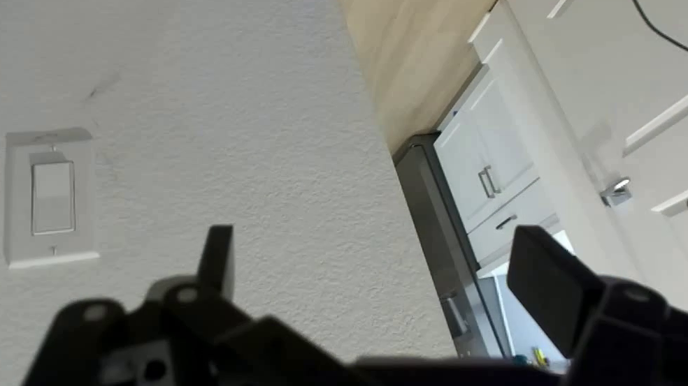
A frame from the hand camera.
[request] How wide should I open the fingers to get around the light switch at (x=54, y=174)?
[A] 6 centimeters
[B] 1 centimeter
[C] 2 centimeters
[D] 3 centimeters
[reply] D
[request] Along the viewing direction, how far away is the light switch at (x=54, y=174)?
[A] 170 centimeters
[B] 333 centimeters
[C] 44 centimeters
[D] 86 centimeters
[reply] C
